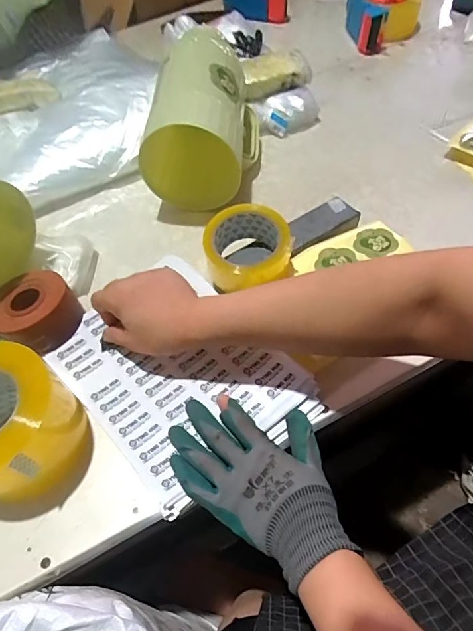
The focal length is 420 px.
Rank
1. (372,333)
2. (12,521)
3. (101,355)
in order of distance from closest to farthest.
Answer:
(372,333)
(12,521)
(101,355)

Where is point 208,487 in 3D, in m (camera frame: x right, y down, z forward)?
(-0.026, 0.166, 0.376)

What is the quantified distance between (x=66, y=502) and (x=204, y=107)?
19.39 inches

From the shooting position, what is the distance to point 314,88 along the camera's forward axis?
781mm

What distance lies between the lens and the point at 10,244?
22.97 inches

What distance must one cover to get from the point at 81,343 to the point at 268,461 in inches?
10.70

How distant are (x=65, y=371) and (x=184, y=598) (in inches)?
19.31

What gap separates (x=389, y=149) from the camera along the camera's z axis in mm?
709

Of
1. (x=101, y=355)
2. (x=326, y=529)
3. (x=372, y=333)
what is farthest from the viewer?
(x=101, y=355)

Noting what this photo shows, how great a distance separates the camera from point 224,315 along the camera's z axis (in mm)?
408

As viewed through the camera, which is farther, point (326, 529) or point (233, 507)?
point (233, 507)

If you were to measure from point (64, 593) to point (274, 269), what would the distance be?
1.306ft

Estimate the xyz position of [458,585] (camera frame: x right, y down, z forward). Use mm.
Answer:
(199, 242, 337)

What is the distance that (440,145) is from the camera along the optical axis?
71.5cm

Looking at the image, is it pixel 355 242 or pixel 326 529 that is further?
pixel 355 242

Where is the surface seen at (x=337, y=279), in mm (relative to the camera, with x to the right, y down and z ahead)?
(89, -27, 373)

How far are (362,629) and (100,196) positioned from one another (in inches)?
26.39

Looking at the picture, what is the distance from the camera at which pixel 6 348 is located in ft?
1.314

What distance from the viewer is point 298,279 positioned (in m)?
0.394

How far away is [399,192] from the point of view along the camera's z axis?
655 mm

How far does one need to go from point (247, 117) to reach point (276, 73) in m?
0.105

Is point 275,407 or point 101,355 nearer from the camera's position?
point 275,407

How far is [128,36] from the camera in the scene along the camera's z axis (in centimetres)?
104.9
